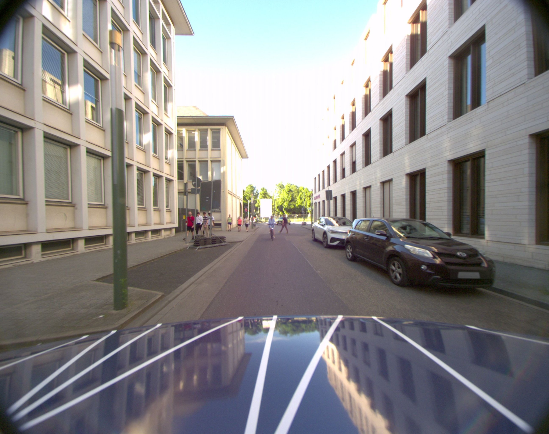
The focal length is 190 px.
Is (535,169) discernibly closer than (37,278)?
No

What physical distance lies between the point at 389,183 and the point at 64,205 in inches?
598

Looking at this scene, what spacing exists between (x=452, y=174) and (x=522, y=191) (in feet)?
7.99

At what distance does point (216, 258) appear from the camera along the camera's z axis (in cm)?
799

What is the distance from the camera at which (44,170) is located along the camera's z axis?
6084mm

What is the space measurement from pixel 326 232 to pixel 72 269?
9.24 m

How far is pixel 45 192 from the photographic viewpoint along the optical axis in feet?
19.9

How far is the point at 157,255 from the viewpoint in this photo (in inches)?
311

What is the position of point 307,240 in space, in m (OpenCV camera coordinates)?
(2.20, 1.48, 13.16)

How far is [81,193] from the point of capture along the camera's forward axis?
6.83 meters

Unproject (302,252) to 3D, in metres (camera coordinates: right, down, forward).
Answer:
(1.23, 1.53, 8.78)

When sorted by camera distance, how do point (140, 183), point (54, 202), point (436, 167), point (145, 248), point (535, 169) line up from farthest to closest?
point (140, 183), point (145, 248), point (436, 167), point (54, 202), point (535, 169)

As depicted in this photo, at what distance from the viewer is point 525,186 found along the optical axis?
5293mm

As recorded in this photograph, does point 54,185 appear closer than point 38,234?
No

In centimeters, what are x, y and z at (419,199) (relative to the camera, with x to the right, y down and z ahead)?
(731, -100, 977)

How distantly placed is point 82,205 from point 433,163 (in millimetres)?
13838

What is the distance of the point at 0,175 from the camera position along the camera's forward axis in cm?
531

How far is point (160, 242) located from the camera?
36.6 feet

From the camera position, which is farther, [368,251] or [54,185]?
[54,185]

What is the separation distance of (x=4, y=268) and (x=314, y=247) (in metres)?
10.6

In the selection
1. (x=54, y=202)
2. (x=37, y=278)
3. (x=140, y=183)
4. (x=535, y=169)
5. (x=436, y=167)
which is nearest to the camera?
(x=37, y=278)

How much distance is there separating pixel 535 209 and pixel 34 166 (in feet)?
45.8

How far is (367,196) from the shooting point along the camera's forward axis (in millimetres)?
14599
